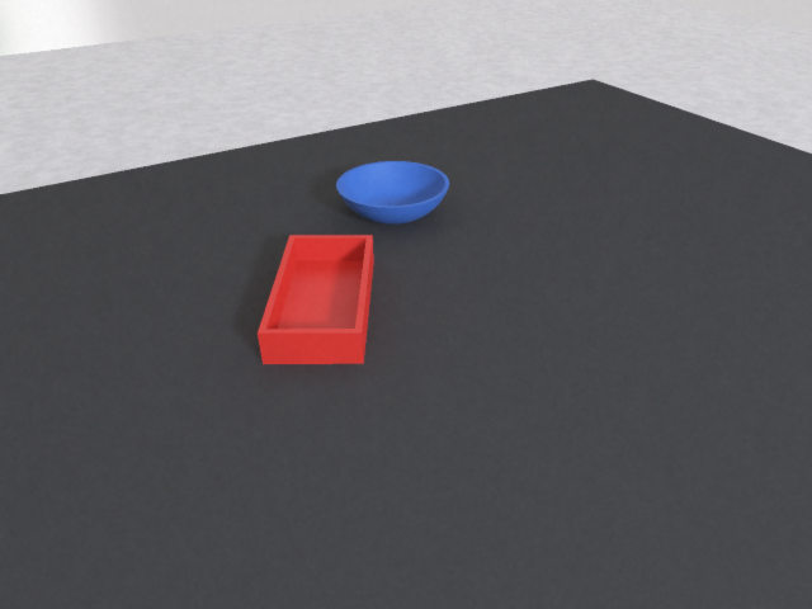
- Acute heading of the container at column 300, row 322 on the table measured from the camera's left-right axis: 89°
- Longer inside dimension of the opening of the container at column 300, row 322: 99 mm
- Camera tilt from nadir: 55°
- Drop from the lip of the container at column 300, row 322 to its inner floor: 17 mm
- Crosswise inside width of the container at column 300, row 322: 47 mm
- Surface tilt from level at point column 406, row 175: 57°
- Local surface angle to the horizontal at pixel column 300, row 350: 90°
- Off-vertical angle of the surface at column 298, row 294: 90°
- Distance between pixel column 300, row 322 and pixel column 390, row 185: 184 mm
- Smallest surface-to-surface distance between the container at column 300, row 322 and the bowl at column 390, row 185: 33 mm
